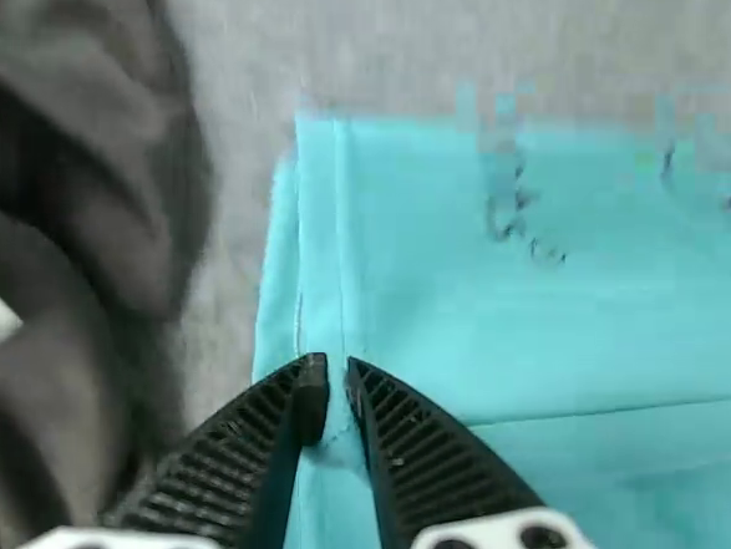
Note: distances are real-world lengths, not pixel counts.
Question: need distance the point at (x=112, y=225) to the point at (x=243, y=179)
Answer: 41 millimetres.

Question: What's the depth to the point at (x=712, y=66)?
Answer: 183 millimetres.

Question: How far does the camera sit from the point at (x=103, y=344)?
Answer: 161 millimetres.

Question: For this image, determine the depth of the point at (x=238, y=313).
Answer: 186 millimetres.

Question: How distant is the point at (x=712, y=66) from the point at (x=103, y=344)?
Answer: 207 millimetres.

